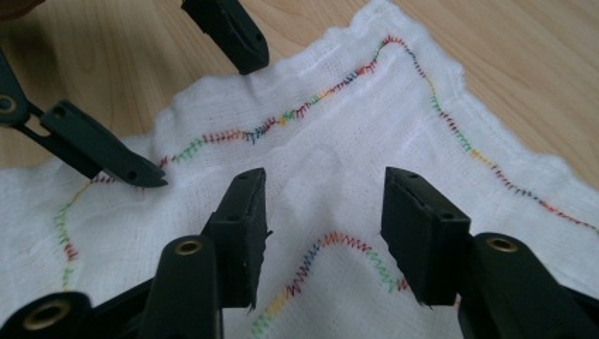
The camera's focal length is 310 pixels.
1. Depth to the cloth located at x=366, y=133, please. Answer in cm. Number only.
16.0
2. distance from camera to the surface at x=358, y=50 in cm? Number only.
19.0
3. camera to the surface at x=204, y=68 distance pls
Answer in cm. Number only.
17.4
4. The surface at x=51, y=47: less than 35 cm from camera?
yes
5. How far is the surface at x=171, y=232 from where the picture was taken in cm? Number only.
9.6
